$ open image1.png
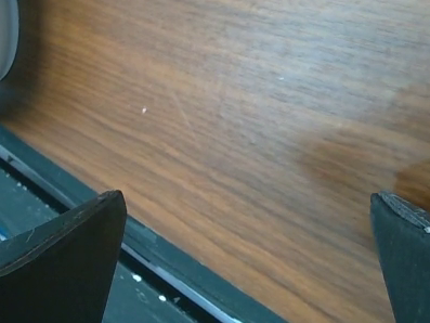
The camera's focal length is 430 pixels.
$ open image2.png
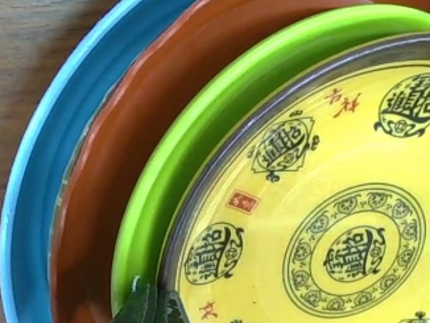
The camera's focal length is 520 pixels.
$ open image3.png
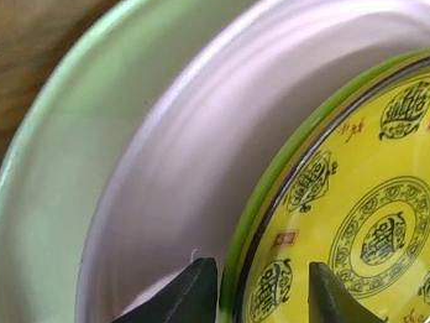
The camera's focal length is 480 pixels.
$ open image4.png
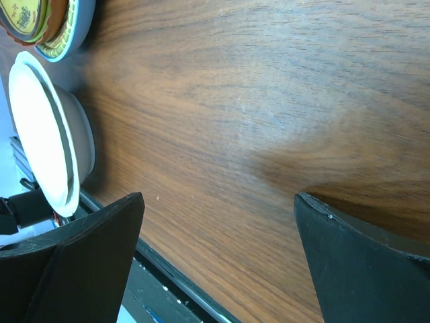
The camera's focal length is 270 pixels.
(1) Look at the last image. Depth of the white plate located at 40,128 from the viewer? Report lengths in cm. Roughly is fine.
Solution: 33 cm
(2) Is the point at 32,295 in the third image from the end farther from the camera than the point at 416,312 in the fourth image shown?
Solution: yes
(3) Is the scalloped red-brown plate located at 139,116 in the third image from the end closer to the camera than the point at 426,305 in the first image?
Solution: no
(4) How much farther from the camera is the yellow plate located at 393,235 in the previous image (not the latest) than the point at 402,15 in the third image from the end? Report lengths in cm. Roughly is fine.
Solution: 4 cm
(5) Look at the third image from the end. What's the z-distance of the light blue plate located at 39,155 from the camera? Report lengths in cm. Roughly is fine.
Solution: 13 cm
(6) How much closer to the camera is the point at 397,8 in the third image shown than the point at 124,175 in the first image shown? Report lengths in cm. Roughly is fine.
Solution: 12 cm
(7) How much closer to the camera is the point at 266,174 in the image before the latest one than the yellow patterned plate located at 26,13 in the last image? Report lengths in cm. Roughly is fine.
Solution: 14 cm
